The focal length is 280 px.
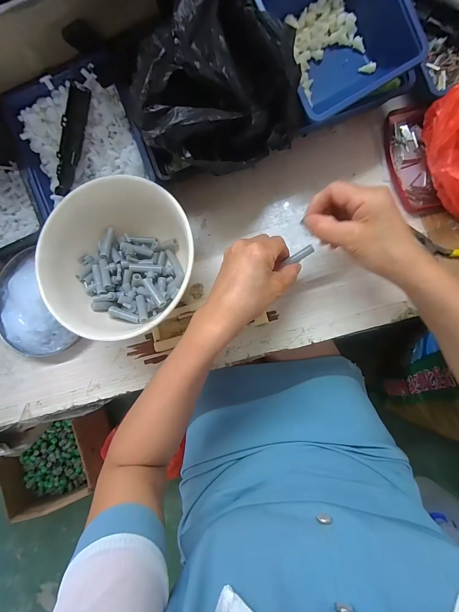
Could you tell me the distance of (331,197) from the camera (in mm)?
250

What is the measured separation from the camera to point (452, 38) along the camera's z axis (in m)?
0.30

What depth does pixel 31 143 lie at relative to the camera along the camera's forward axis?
1.112 ft

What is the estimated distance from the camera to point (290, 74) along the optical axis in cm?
24.6

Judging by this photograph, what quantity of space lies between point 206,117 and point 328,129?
7.60 inches

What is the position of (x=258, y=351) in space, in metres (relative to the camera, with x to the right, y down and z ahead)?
(0.035, 0.054, 0.339)

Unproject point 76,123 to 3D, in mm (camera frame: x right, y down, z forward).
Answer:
(-177, -213, 325)

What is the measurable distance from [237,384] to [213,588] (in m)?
0.27

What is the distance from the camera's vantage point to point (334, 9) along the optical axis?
11.47 inches

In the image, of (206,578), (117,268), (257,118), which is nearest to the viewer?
(206,578)

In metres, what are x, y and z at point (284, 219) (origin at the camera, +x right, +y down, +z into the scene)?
(0.068, -0.109, 0.350)

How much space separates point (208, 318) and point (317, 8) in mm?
342

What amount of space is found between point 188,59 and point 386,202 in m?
0.19

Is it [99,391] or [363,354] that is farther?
[363,354]

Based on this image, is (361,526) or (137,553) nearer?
(137,553)

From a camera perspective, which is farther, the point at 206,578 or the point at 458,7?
the point at 458,7

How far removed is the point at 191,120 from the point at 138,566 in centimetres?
34.2

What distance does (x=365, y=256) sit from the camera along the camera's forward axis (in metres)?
0.24

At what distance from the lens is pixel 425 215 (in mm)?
326

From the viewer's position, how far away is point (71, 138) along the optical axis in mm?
328

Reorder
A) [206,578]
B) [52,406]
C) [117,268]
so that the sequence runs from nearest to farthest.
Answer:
[206,578] < [117,268] < [52,406]

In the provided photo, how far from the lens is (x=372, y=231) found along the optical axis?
0.758 ft

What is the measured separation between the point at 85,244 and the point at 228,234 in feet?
0.57
